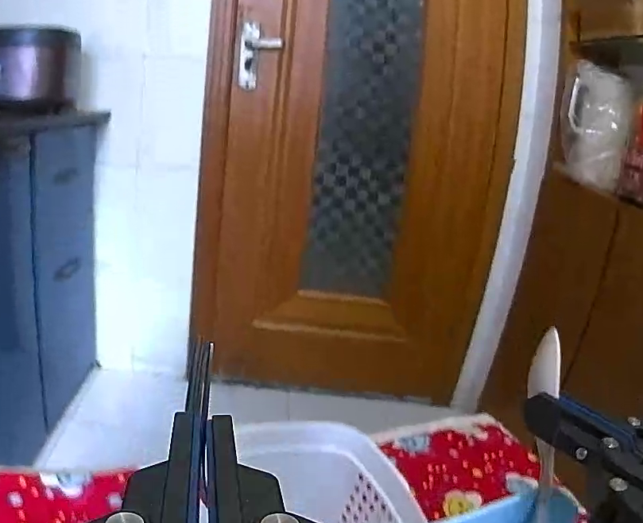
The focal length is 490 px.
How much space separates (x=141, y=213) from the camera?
1.285m

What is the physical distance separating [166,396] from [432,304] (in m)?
0.836

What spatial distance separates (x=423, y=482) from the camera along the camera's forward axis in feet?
1.234

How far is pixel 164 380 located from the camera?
4.672 feet

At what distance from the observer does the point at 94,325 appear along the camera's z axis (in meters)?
1.339

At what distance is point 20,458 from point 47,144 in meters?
0.691

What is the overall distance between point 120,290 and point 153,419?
39.2cm

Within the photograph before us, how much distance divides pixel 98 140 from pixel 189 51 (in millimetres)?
347

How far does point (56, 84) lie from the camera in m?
0.921

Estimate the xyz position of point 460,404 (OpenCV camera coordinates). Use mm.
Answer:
(479, 456, 1547)

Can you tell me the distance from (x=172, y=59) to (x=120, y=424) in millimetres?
991

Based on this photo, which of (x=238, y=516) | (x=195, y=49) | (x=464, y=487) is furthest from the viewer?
(x=195, y=49)

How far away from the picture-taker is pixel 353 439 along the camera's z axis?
1.022 feet

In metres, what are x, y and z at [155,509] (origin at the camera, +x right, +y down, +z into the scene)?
(-0.028, 0.044, 0.075)

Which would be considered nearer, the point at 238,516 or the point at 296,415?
the point at 238,516

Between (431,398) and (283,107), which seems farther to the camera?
(431,398)

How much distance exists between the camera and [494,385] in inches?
52.98

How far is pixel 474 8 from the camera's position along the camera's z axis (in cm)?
120.2

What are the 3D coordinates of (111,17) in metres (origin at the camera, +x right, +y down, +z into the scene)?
(-0.518, -0.666, 1.108)

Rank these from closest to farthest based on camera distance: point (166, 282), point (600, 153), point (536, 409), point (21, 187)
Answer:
point (536, 409) → point (21, 187) → point (600, 153) → point (166, 282)

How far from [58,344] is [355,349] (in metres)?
0.851

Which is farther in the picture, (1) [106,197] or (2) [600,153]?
(1) [106,197]

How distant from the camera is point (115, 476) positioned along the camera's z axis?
0.311 meters
